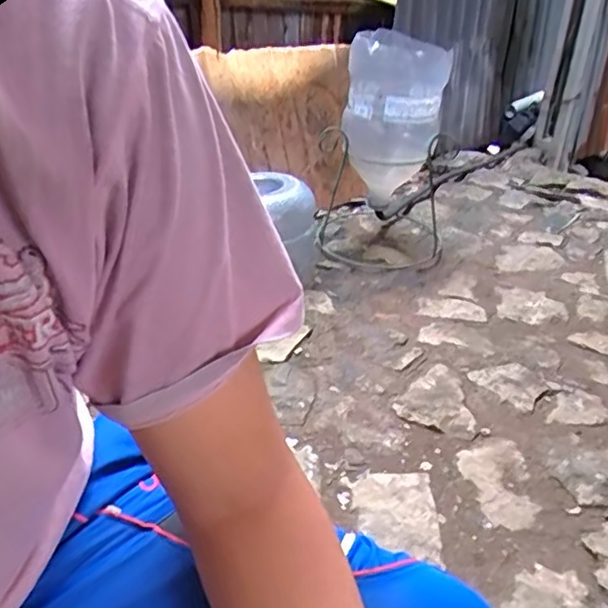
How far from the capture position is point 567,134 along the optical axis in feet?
7.708

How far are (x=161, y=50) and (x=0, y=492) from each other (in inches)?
9.30

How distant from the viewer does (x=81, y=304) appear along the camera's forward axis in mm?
263

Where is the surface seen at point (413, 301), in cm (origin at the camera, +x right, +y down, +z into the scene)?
(26.9, -0.7, 148.9)

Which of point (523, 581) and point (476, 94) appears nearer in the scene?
point (523, 581)

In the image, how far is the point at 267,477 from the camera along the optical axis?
1.308 feet

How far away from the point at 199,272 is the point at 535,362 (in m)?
1.146

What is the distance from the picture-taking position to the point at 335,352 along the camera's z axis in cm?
130.4

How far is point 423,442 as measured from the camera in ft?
3.592

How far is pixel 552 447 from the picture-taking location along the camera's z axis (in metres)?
1.083

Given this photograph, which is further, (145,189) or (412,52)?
(412,52)

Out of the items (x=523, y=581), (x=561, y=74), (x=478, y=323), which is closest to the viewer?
(x=523, y=581)

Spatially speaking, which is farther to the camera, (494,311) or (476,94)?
(476,94)

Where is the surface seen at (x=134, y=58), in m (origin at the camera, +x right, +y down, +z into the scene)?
(-0.069, -0.100, 0.246)

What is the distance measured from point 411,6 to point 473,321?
1060 mm

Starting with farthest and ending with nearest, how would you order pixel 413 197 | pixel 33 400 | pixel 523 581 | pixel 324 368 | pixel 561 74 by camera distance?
1. pixel 561 74
2. pixel 413 197
3. pixel 324 368
4. pixel 523 581
5. pixel 33 400

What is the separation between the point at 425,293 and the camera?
146.5cm

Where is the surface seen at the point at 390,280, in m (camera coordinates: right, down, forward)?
(0.222, -0.059, 1.547)

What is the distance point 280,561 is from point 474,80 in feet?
6.981

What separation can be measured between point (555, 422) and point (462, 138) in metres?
1.526

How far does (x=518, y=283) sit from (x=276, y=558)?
1277 millimetres

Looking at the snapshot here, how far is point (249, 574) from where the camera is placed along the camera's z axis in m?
0.394

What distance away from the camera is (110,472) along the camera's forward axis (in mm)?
482
